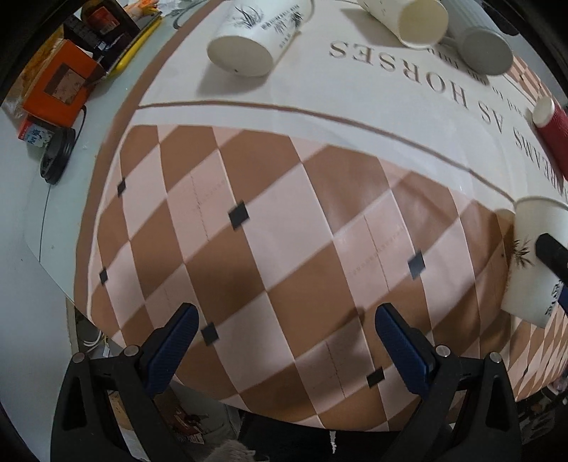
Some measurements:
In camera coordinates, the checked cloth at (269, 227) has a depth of 136 mm.
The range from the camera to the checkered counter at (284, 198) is 137 mm.
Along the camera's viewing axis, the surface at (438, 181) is 128 mm out.
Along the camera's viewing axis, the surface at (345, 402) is 122 mm out.
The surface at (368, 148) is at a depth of 135 mm.
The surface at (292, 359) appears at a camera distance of 128 mm.
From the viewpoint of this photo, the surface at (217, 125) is 147 mm away.
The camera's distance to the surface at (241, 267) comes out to 136 mm.
